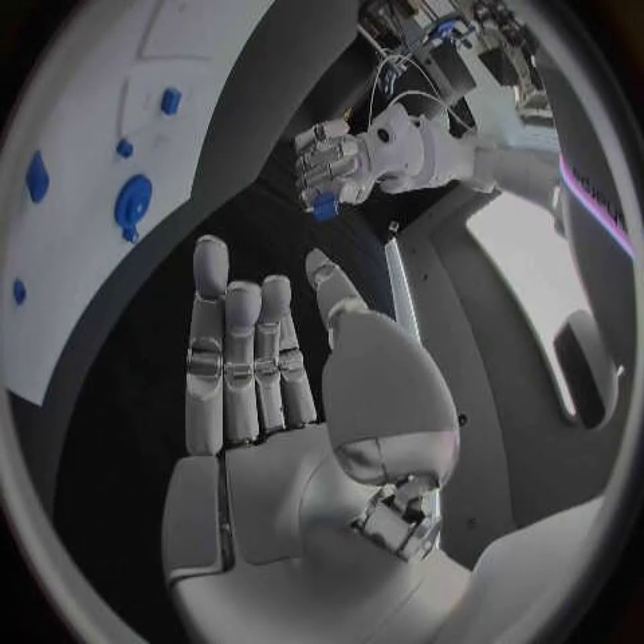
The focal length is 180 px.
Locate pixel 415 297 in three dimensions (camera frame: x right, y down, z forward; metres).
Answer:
(1.209, -0.244, 2.066)

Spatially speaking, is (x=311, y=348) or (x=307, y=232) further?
(x=307, y=232)

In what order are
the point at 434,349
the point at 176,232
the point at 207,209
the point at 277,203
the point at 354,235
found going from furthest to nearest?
1. the point at 354,235
2. the point at 434,349
3. the point at 277,203
4. the point at 207,209
5. the point at 176,232

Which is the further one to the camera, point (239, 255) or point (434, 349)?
point (434, 349)

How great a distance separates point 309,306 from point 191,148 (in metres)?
0.94

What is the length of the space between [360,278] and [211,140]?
1652 mm

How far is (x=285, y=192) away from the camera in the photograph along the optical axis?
1365mm

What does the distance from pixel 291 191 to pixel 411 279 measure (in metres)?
1.76

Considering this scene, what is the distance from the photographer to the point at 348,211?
2277 millimetres

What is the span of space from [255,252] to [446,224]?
2774 millimetres

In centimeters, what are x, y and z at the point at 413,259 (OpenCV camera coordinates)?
(139.8, -72.6, 237.8)

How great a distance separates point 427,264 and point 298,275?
194.3cm

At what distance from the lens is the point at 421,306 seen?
1.94 meters

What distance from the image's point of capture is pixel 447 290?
1779 mm

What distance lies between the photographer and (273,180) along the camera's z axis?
1306 mm

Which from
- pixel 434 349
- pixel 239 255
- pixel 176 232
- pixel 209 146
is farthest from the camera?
pixel 434 349

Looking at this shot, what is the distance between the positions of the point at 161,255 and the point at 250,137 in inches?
12.66

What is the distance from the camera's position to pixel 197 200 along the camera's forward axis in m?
0.33

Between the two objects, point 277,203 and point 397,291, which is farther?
point 397,291

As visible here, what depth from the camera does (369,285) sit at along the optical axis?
1878 mm

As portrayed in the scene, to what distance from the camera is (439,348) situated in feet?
5.16

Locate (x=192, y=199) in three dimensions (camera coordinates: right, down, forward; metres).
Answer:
(-0.272, -0.213, 0.303)

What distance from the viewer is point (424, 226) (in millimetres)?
2577
